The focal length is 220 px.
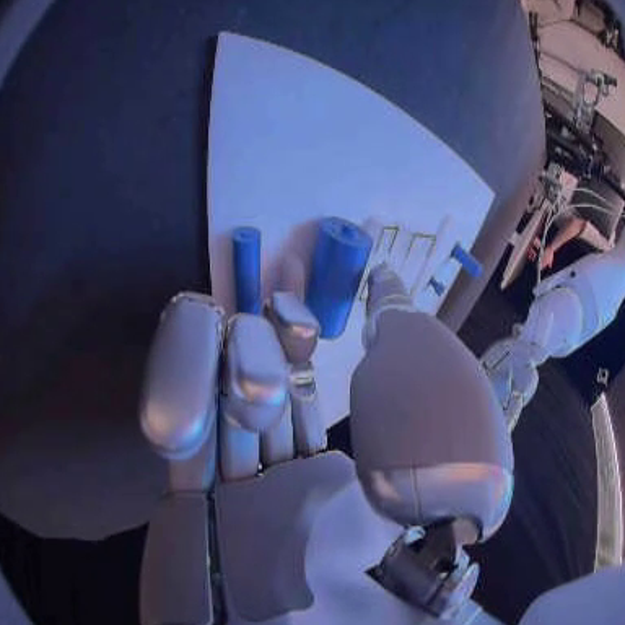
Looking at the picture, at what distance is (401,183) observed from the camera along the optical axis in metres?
0.151

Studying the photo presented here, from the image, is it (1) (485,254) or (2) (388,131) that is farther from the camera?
(1) (485,254)

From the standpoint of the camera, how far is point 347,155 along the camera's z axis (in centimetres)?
11.7

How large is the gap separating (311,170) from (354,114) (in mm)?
37

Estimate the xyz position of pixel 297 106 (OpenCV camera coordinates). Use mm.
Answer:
(-9, -80, 89)

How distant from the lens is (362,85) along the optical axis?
96 millimetres

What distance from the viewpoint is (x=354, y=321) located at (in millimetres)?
216

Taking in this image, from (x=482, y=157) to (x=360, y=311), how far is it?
0.714 feet

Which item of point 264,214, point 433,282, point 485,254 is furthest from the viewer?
point 485,254

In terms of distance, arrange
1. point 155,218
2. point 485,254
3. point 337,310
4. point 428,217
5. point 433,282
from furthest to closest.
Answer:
point 485,254
point 433,282
point 428,217
point 337,310
point 155,218

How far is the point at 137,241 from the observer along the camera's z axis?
82mm

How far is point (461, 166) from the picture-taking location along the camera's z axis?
0.179 m

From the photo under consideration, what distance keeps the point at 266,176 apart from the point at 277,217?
2.0 cm

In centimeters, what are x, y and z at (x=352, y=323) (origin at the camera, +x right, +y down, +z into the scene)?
(4.0, 0.8, 21.6)

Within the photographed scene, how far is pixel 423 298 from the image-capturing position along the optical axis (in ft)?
0.913

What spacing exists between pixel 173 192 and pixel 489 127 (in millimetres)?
306

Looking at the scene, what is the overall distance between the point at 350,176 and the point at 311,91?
0.163ft

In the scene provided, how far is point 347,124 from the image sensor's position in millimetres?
106

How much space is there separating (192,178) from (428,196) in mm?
188

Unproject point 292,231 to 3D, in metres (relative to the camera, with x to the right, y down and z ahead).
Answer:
(-0.012, -0.038, 0.127)

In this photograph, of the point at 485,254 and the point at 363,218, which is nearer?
the point at 363,218

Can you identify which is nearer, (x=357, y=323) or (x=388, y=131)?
(x=388, y=131)

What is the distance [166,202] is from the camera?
0.270 feet
